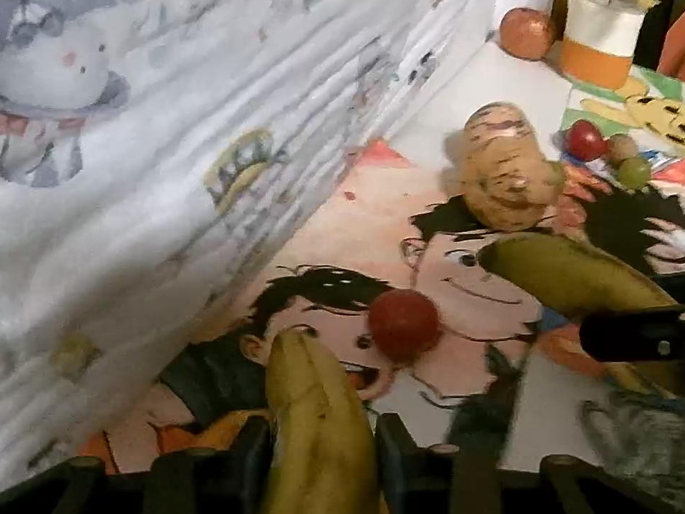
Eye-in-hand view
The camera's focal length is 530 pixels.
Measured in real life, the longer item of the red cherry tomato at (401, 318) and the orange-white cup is the orange-white cup.
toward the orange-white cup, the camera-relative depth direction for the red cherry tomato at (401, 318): farther
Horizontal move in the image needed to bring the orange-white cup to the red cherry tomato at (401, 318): left.
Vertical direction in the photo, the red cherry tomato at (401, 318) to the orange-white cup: up.
